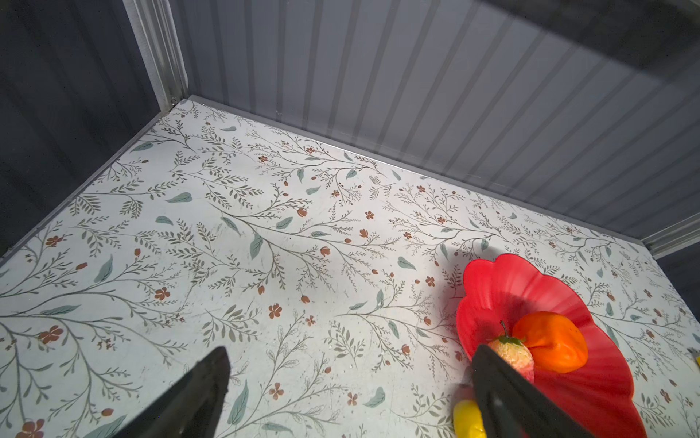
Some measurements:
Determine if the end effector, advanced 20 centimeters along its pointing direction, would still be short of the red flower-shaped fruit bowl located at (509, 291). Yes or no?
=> Yes
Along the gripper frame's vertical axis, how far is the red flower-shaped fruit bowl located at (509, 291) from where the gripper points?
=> Down: 18.8 centimeters
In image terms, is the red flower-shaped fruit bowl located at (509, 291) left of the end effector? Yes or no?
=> No
